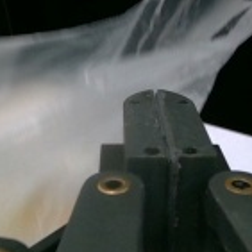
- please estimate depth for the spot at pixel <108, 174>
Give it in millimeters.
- about 77 mm
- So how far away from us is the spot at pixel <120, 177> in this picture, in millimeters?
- about 75 mm
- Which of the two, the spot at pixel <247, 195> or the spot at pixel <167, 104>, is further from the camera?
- the spot at pixel <167, 104>
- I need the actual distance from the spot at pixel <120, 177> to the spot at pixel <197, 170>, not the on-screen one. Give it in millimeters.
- about 17 mm
